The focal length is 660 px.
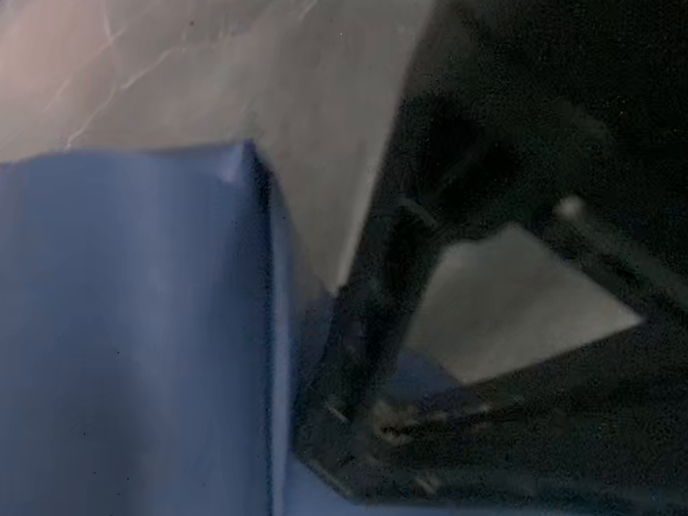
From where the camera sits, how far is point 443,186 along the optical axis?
6.8 cm

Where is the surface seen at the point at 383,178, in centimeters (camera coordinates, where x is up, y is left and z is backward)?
(0.8, -0.3, -7.2)

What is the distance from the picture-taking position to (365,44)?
171 mm

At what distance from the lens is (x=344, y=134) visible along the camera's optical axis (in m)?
0.166

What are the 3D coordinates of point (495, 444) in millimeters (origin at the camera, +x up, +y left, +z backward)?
(-25, -19, -104)

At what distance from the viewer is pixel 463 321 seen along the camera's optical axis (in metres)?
0.150

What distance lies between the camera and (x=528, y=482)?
0.097m

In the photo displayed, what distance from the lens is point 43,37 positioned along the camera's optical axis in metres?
0.192

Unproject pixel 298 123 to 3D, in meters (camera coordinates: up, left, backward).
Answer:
(0.031, 0.013, -0.168)

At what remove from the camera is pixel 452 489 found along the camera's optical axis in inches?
4.12

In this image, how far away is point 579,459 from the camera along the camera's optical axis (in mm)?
96

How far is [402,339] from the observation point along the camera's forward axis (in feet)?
0.293
